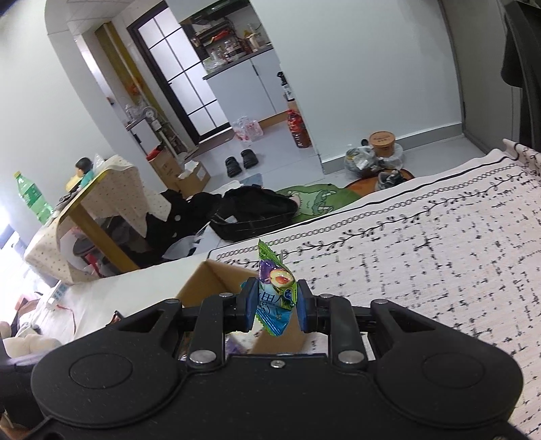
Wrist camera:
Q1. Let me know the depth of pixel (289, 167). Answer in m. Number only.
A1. 1.645

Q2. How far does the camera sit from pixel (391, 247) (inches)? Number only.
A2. 13.8

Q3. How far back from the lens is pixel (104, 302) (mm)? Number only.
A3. 573

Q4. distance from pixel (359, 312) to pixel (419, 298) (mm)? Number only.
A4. 247

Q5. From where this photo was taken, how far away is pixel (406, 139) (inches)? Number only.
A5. 48.5

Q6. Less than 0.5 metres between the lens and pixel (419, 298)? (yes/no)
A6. yes

